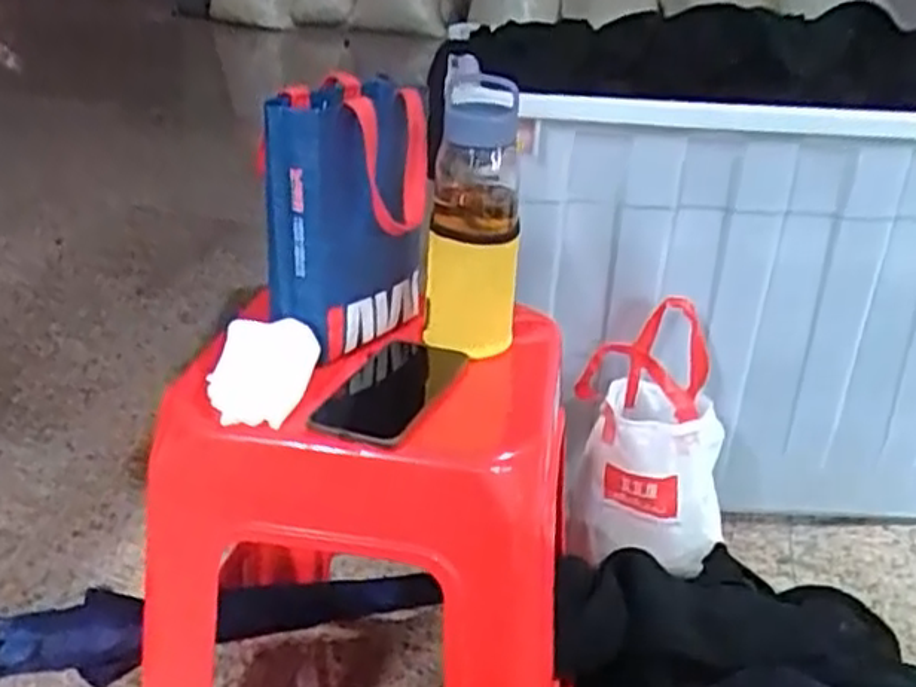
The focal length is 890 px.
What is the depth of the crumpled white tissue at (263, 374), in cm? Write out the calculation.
Endpoints: (206, 377), (311, 376)
Real span: about 8.5 cm
Apparent span = sqrt((311 - 206)^2 + (377 - 376)^2) = 105 px
Distance = focal length * real span / apparent span = 890 * 8.5 / 105 = 72.0 cm
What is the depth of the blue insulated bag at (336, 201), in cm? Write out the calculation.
Endpoints: (336, 73), (336, 360)
Real span: about 24.4 cm
Apparent span = 360 - 73 = 287 px
Distance = focal length * real span / apparent span = 890 * 24.4 / 287 = 75.7 cm
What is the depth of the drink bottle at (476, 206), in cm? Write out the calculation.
Endpoints: (472, 55), (453, 351)
Real span: about 26.3 cm
Apparent span = sqrt((472 - 453)^2 + (351 - 55)^2) = 297 px
Distance = focal length * real span / apparent span = 890 * 26.3 / 297 = 78.8 cm
